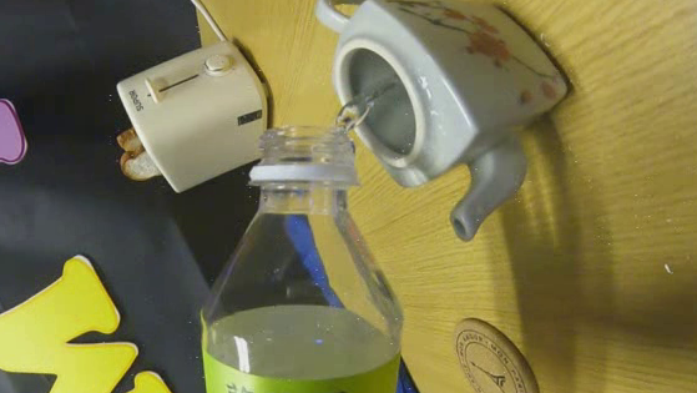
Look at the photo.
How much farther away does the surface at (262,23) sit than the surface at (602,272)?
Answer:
About 20.3 centimetres.
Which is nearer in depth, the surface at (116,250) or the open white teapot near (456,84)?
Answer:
The open white teapot near (456,84).
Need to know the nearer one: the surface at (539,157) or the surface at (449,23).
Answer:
The surface at (449,23).
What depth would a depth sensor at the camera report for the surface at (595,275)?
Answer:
About 16.0 centimetres.
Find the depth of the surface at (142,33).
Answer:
About 56.2 centimetres.
